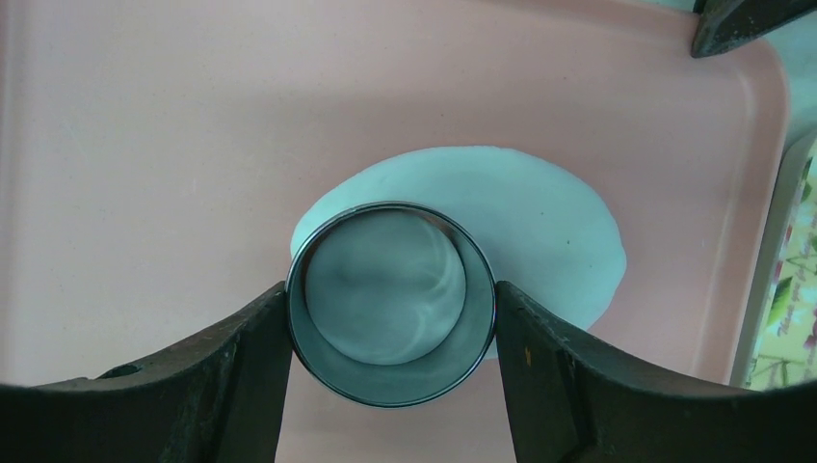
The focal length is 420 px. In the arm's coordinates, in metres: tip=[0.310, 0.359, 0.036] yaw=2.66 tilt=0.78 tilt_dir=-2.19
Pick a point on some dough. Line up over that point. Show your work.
Dough: pixel (383, 272)
Spot straight below the gripper: (394, 285)
Offset right in the image ≈ -0.004 m
Offset up in the image ≈ 0.005 m
Image right, in the arm's axes = (cos(yaw), sin(yaw)) = (cos(2.66), sin(2.66)) = (-0.886, 0.463)
Image up, in the arm's axes = (-sin(yaw), cos(yaw)) = (-0.463, -0.886)
Move = offset right * image right + offset up * image up = -0.004 * (-0.886, 0.463) + 0.005 * (-0.463, -0.886) = (0.001, -0.006) m
Target = tip + move = (0.310, 0.359) + (0.001, -0.006) = (0.311, 0.353) m
Length of the move = sqrt(0.001^2 + (-0.006)^2) = 0.006 m
Lined up before moving (within 0.02 m)? 0.006 < 0.02, so yes
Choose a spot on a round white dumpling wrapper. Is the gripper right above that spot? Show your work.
Round white dumpling wrapper: pixel (535, 216)
Spot straight below the gripper: (394, 285)
Offset right in the image ≈ 0.052 m
Offset up in the image ≈ 0.026 m
Image right, in the arm's axes = (cos(yaw), sin(yaw)) = (cos(2.66), sin(2.66)) = (-0.886, 0.463)
Image up, in the arm's axes = (-sin(yaw), cos(yaw)) = (-0.463, -0.886)
Move = offset right * image right + offset up * image up = 0.052 * (-0.886, 0.463) + 0.026 * (-0.463, -0.886) = (-0.058, 0.001) m
Target = tip + move = (0.310, 0.359) + (-0.058, 0.001) = (0.252, 0.360) m
Length of the move = sqrt((-0.058)^2 + 0.001^2) = 0.058 m
Lined up (within 0.02 m)? 0.058 >= 0.02, so no
